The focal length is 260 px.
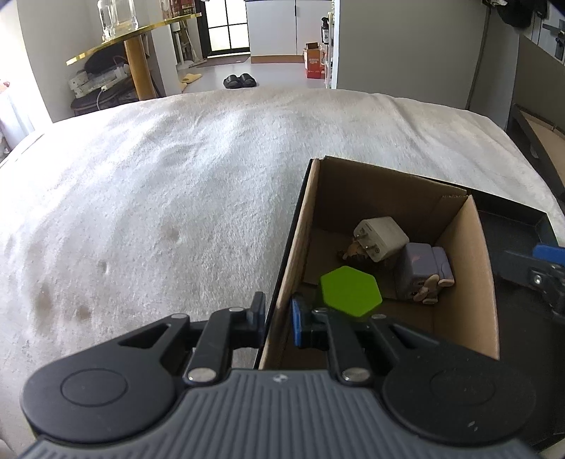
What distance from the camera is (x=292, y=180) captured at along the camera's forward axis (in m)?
0.349

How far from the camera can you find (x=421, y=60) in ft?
3.563

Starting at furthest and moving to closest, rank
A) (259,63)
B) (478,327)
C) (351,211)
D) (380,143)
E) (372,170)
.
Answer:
(259,63)
(380,143)
(351,211)
(372,170)
(478,327)

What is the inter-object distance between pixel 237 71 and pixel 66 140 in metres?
2.018

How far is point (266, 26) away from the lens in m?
1.920

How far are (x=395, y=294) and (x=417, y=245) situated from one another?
51mm

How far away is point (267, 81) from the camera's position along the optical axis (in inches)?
73.11

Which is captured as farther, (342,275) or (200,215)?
(200,215)

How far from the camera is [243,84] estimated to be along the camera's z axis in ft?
5.703

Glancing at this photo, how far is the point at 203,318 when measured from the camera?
0.225 meters

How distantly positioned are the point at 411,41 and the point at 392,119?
109.8 cm

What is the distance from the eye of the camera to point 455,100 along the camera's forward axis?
121.3cm

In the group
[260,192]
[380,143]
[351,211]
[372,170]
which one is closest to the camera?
[372,170]

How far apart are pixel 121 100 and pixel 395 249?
1.442m

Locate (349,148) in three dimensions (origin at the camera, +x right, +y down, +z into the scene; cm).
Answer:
(11.8, -14.2, 40.8)

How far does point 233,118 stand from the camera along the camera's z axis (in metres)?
0.502

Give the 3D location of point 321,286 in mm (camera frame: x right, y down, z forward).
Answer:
(31, 38, 186)

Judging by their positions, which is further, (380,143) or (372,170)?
(380,143)

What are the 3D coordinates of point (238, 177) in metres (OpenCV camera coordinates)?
(-0.056, -0.079, 0.358)

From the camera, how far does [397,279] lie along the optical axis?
22.6cm

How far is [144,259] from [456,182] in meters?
0.465

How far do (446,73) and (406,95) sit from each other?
0.315 m

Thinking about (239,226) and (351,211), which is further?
(239,226)
